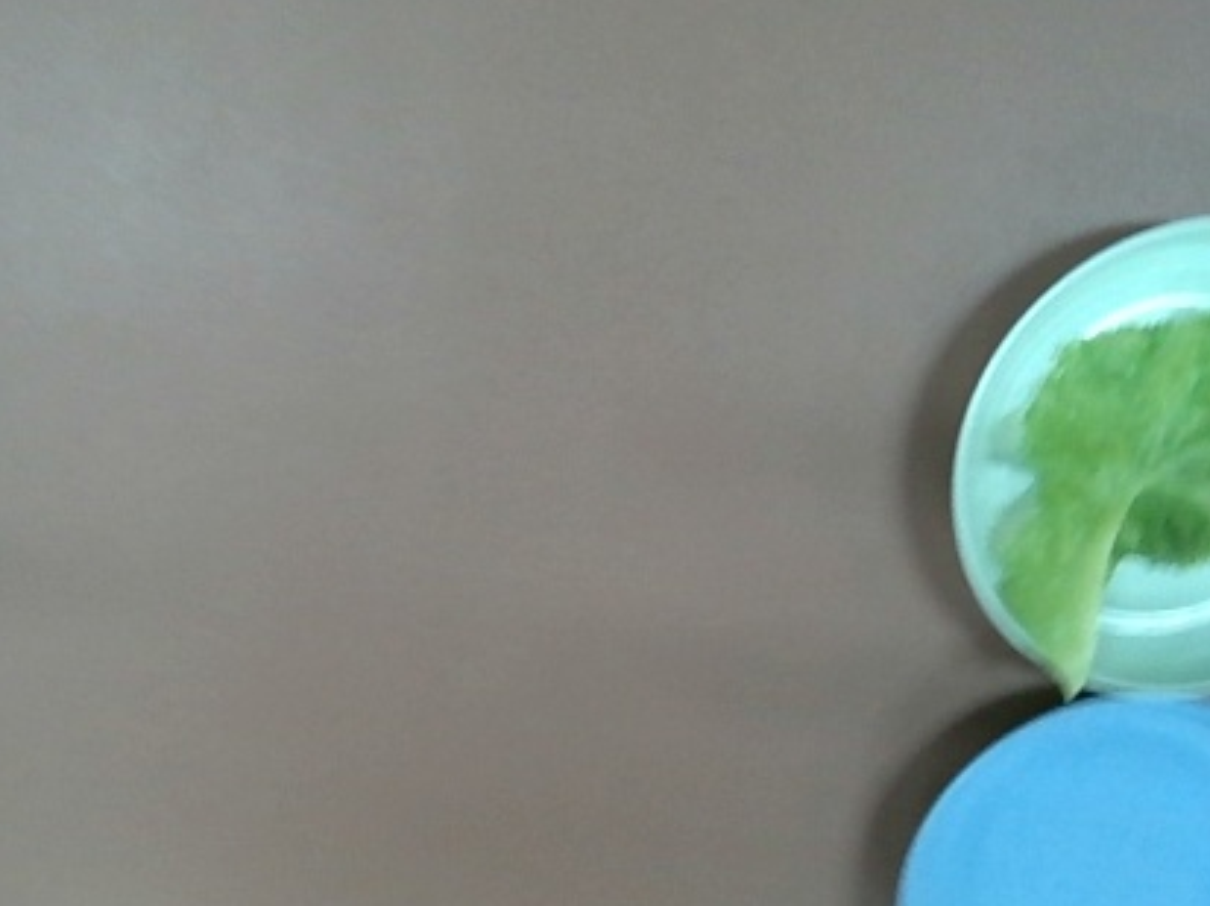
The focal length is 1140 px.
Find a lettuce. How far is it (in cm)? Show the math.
Pixel: (1176, 441)
Opposite edges: (1076, 340), (1209, 557)
Apparent size = sqrt((1209 - 1076)^2 + (557 - 340)^2) = 255 px
True size ≈ 10.9 cm
Depth = focal length * true size / apparent size = 1140 * 10.9 / 255 = 48.7 cm
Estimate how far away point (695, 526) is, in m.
0.503
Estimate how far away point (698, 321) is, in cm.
48.0
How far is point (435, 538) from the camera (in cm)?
50.7
